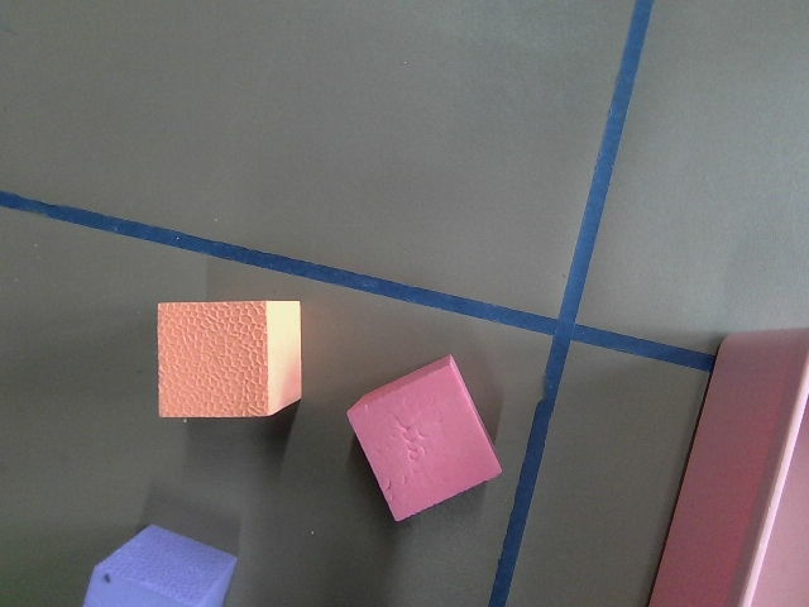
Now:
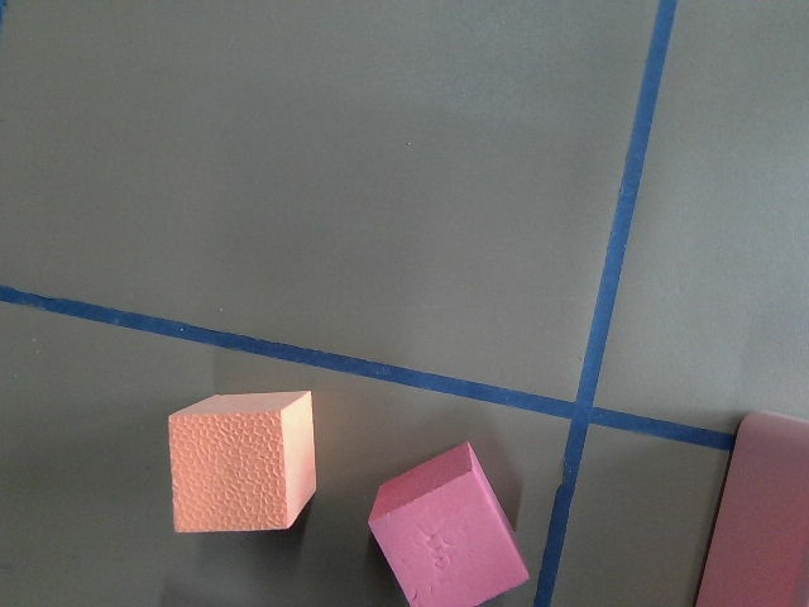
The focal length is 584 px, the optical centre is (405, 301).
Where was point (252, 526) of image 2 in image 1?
[233, 413]
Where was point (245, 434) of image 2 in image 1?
[231, 323]
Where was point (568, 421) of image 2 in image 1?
[550, 338]
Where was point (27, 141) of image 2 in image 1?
[38, 53]
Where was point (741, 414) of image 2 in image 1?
[722, 334]
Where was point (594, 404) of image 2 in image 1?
[577, 321]
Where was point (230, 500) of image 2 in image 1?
[214, 386]
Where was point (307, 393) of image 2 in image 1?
[296, 302]
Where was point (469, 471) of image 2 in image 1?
[447, 365]
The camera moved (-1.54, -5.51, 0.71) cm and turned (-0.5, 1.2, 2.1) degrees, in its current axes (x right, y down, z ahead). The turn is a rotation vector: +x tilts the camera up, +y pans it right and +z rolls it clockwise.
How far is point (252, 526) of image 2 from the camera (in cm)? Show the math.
Match in image 1: (233, 413)
Lens distortion: small
With the camera's turn undone = (233, 413) rotated by (0.5, -1.2, -2.1) degrees = (224, 415)
Parallax in y = 415 − 526 = -111 px
Pixels from centre = 415 − 301 = 114 px
Depth = (focal length × move down − pixels from centre × move ahead) ÷ parallax = (584 × (-5.51) − 114 × 0.71) ÷ (-111) = (-3217.84 − 80.94) ÷ (-111) = -3298.78 ÷ (-111) = 29.7 cm
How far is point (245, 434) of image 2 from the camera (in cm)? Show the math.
Match in image 1: (231, 323)
Lens distortion: small
With the camera's turn undone = (231, 323) rotated by (0.5, -1.2, -2.1) degrees = (218, 325)
Parallax in y = 325 − 434 = -109 px
Pixels from centre = 325 − 301 = 24 px
Depth = (focal length × move down − pixels from centre × move ahead) ÷ parallax = (584 × (-5.51) − 24 × 0.71) ÷ (-109) = (-3217.84 − 17.04) ÷ (-109) = -3234.88 ÷ (-109) = 29.7 cm
